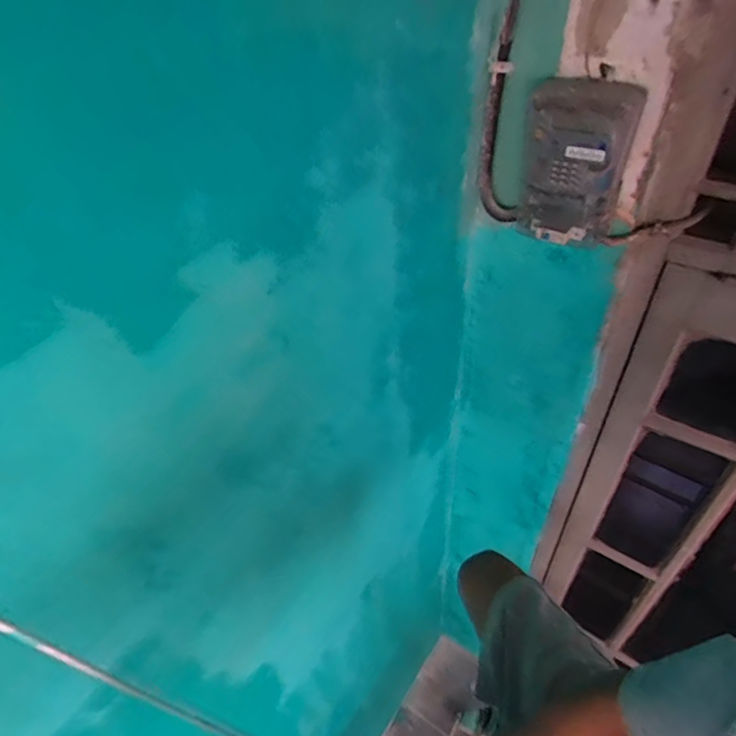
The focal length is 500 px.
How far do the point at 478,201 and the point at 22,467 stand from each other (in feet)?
2.419

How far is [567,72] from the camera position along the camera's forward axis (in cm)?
68.7

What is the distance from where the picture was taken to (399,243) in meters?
0.722

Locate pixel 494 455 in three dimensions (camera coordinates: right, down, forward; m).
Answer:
(0.312, 0.215, 1.226)

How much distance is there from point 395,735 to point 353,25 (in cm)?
229.3

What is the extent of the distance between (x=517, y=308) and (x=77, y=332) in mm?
770

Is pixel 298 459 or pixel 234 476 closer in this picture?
pixel 234 476

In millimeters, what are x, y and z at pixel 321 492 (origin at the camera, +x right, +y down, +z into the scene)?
(-77, 206, 822)

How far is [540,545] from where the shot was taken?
1.326m

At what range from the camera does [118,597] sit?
54.5 centimetres

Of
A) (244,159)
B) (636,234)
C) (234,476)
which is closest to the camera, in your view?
(244,159)

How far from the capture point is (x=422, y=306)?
873 millimetres

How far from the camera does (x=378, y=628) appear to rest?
4.303 ft

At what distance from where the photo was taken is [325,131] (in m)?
0.536

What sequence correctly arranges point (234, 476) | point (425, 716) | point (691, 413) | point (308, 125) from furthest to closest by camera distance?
point (425, 716), point (691, 413), point (234, 476), point (308, 125)

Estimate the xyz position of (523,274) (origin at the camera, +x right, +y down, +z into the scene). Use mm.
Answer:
(282, -171, 905)

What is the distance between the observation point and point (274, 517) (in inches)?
29.39

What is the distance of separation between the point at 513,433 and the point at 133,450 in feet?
2.844

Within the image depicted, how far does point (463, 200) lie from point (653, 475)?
2.188 meters

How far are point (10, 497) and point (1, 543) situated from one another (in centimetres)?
4.3

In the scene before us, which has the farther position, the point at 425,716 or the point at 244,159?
the point at 425,716

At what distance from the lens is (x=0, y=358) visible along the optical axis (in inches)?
13.87
